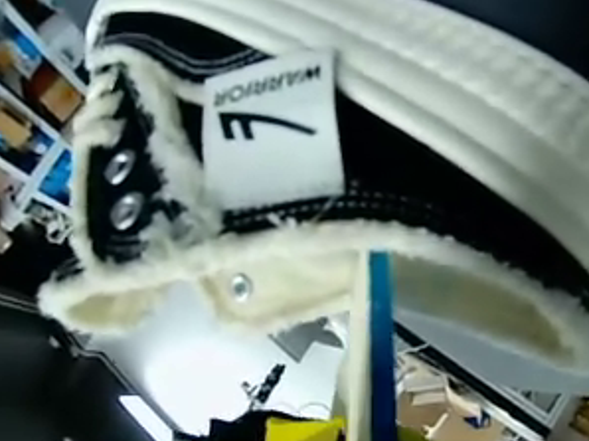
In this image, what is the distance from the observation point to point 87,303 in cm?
14.7

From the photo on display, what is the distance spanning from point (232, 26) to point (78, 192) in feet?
0.221

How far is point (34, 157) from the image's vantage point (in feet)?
8.587

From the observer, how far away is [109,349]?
3981 millimetres

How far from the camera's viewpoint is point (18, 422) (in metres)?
2.720

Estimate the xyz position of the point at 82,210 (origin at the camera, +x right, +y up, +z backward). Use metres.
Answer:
(-0.063, 0.004, -0.112)

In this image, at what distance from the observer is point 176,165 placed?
0.105 metres

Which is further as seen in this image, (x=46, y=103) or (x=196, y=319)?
(x=196, y=319)

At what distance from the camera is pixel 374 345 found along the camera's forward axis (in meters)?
0.082

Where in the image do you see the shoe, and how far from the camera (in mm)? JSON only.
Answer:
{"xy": [374, 178], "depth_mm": 86}

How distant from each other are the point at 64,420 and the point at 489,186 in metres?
4.428

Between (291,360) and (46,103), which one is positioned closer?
(46,103)

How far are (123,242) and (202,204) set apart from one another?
0.078ft

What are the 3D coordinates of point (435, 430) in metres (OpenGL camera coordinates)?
(0.595, -0.906, -1.556)

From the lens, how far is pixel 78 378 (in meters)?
3.652

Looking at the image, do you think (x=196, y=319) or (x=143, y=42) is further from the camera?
(x=196, y=319)

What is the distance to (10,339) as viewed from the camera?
10.946ft

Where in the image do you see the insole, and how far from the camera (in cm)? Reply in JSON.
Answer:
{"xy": [378, 337], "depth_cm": 8.3}

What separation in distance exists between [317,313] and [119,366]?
14.470 feet
